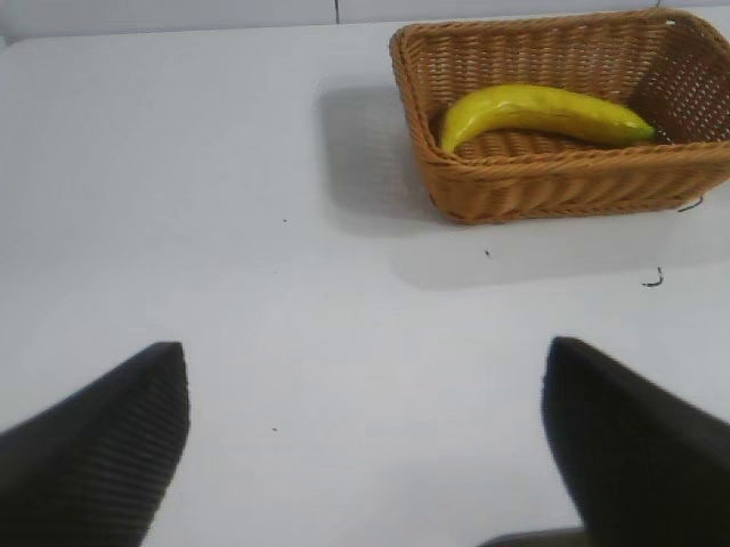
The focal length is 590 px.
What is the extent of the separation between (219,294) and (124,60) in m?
0.319

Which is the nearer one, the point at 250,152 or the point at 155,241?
the point at 155,241

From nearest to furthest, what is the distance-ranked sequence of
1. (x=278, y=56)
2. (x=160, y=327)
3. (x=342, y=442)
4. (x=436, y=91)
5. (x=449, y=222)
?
(x=342, y=442) → (x=160, y=327) → (x=449, y=222) → (x=436, y=91) → (x=278, y=56)

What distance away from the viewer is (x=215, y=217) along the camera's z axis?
457 millimetres

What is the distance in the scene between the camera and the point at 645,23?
0.500 metres

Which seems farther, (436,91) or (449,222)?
(436,91)

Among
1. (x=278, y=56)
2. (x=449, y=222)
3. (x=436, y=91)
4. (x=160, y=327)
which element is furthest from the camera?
(x=278, y=56)

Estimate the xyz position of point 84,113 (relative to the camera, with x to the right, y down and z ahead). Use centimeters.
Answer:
(-25.9, -13.1, 53.6)

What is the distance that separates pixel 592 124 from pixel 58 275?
42.4 centimetres

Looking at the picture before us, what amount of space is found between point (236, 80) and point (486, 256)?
30.8 centimetres

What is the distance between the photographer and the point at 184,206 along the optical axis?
463mm

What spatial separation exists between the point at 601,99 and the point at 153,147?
396 mm

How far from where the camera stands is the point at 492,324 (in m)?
0.402

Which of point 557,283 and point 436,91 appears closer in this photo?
point 557,283

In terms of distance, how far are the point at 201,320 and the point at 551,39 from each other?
14.49 inches

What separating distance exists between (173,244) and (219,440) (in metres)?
0.159

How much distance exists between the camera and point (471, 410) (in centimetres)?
36.5

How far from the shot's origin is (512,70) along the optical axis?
0.519m

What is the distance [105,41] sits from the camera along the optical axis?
2.018 feet

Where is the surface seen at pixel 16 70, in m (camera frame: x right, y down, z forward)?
(-0.346, -0.184, 0.579)

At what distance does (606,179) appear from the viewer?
0.409 metres

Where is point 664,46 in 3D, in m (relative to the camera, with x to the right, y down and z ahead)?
(0.249, -0.181, 0.507)

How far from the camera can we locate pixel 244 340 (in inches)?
15.36
